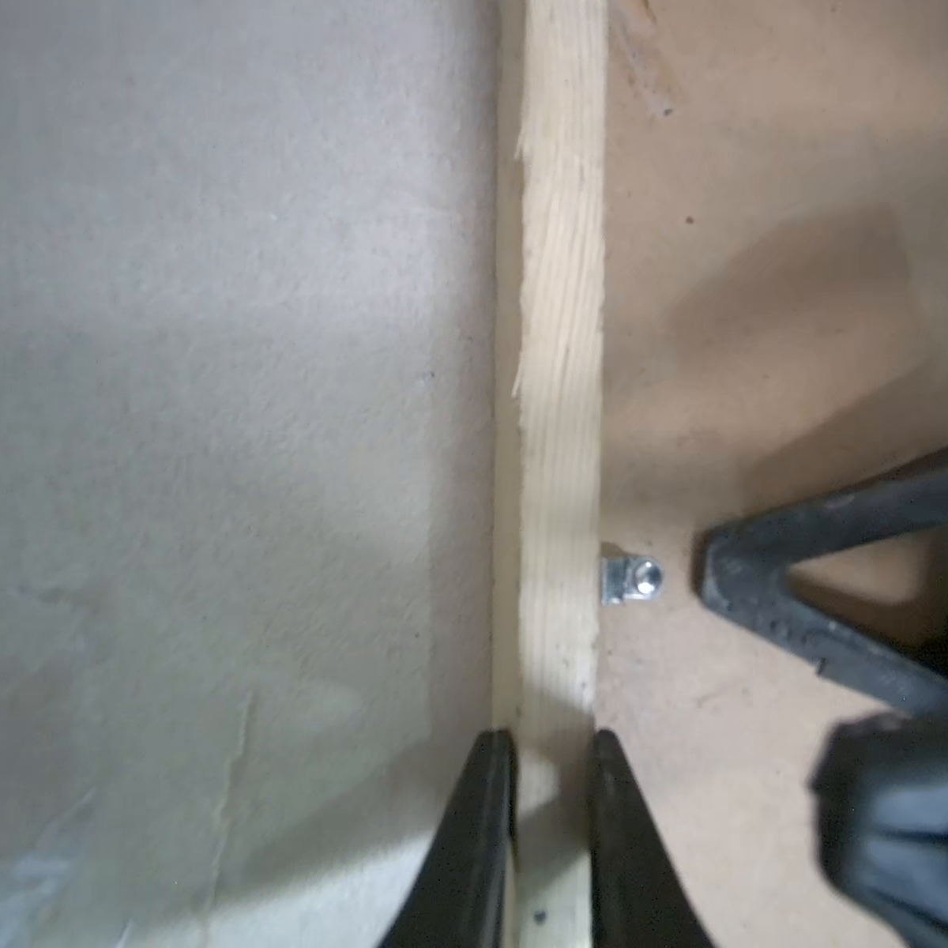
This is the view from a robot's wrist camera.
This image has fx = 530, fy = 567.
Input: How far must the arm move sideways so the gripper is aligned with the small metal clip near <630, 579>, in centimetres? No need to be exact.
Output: right: 2 cm
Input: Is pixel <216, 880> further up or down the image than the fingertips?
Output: down
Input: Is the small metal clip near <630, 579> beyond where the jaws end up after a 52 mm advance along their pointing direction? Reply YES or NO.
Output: NO
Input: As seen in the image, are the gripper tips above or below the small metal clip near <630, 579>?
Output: below
